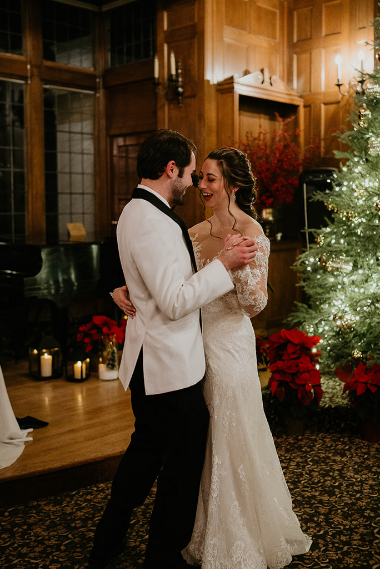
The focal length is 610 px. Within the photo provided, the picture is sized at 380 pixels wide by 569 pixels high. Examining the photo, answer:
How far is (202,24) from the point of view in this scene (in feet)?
20.0

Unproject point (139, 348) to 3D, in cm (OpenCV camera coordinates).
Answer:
(-18, 23, 220)

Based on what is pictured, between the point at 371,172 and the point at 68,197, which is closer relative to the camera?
the point at 371,172

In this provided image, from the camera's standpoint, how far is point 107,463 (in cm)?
340

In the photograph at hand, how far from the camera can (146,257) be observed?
209 centimetres

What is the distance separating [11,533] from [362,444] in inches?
84.4

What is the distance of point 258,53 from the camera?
6.67 metres

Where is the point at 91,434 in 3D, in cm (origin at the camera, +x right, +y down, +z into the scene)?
(-59, 90, 371)

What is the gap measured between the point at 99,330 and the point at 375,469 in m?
2.43

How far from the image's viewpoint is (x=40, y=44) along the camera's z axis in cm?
698

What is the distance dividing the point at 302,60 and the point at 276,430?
4.56 metres

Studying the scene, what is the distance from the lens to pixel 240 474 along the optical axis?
7.63 feet

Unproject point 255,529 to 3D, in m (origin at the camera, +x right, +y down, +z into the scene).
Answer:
(0.25, 0.93, 2.35)

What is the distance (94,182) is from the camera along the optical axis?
7835mm

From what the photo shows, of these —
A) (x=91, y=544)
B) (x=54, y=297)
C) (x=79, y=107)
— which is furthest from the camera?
(x=79, y=107)

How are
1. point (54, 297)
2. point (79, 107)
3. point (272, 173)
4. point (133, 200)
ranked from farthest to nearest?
point (79, 107)
point (272, 173)
point (54, 297)
point (133, 200)

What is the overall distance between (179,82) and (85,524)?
183 inches

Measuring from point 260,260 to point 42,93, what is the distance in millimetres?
5577

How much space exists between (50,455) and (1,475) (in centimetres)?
33

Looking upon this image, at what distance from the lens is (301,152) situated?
6.74 m

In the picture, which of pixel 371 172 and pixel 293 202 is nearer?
pixel 371 172

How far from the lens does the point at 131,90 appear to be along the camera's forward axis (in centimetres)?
736
